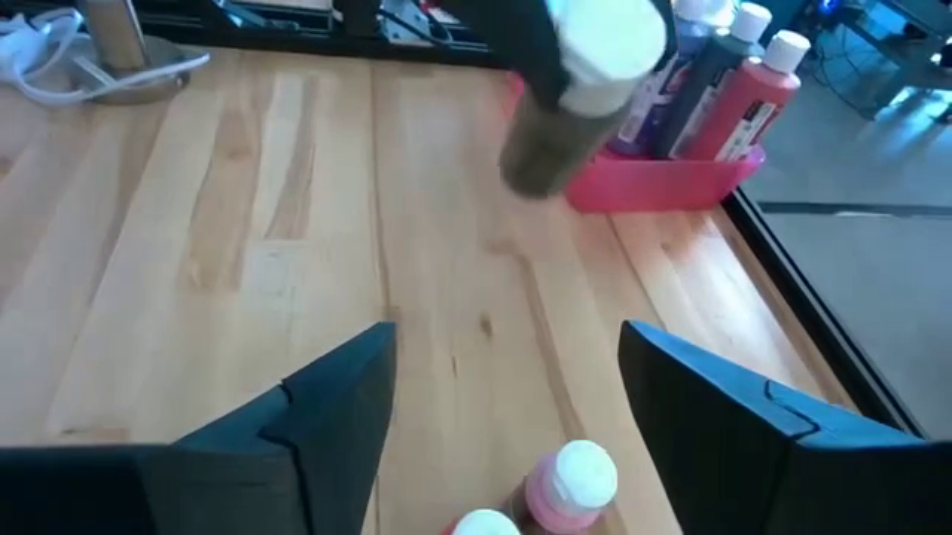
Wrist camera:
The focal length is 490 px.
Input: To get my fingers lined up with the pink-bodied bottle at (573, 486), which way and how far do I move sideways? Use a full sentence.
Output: To be in line with the pink-bodied bottle at (573, 486), the fingertips should slide 0.029m to the right.
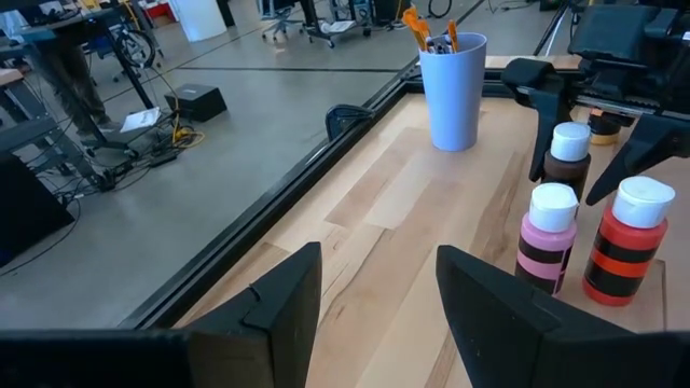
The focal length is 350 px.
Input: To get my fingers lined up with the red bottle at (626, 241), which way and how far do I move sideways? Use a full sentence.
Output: To be in line with the red bottle at (626, 241), the fingertips should slide 0.169m to the right.
